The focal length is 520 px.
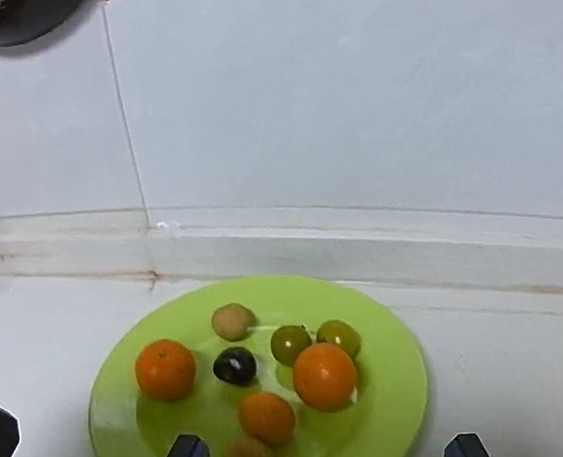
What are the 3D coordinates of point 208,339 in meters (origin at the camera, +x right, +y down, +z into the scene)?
(-0.054, 0.080, 0.371)

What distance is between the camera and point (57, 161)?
0.436 metres

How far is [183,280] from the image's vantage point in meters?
0.452

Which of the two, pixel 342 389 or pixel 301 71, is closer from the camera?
pixel 342 389

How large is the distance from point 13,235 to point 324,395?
371 mm

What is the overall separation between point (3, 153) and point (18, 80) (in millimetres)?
80

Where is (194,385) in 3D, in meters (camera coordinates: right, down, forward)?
(-0.059, 0.104, 0.333)

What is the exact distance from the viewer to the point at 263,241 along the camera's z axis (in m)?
0.420

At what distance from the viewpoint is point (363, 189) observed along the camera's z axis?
1.299 ft

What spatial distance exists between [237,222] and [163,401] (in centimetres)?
16.7

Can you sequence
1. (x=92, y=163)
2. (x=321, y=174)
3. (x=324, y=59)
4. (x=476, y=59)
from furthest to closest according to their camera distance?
(x=92, y=163)
(x=321, y=174)
(x=324, y=59)
(x=476, y=59)

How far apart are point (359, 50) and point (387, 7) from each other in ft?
0.120

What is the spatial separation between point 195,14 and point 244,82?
6.3cm

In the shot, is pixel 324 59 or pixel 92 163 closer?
pixel 324 59

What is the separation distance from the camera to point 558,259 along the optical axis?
0.371 m

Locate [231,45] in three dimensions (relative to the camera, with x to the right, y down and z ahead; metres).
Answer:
(-0.038, -0.132, 0.357)

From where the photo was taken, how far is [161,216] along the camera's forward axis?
1.460ft

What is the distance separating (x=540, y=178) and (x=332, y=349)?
0.209m

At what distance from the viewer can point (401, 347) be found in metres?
0.326

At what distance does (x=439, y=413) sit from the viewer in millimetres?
296

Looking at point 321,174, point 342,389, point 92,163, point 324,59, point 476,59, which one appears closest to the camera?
point 342,389

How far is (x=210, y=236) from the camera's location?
429 millimetres

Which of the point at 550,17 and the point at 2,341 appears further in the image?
the point at 2,341
